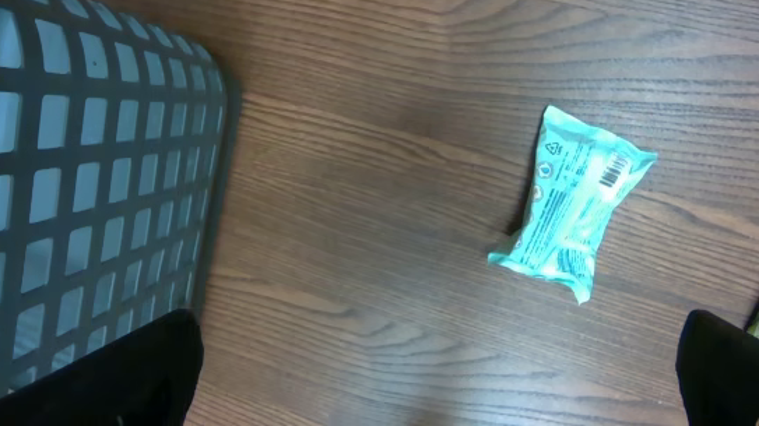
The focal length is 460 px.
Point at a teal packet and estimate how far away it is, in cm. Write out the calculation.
Position in the image: (591, 166)
Opposite edges: (534, 276), (602, 131)
Size in the image = √((602 − 534)² + (276 − 131)²) = 160 px
True size ≈ 12.0 cm
Depth = focal length × true size / size in the image = 460 × 12.0 / 160 = 34.5 cm
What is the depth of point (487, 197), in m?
0.368
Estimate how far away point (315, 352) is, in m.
0.415
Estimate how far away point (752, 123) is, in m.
0.326
